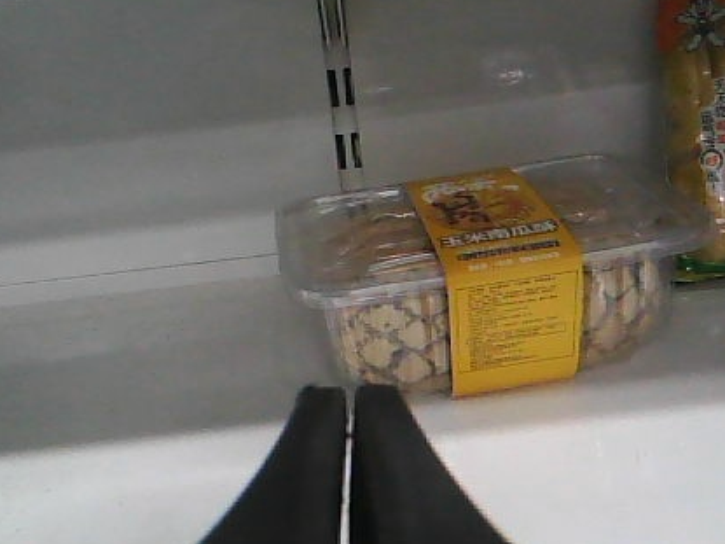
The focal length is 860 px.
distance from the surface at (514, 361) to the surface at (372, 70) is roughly 24.7 cm
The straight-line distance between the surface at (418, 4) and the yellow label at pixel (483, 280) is 24.0 cm.
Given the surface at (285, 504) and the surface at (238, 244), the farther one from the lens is the surface at (238, 244).
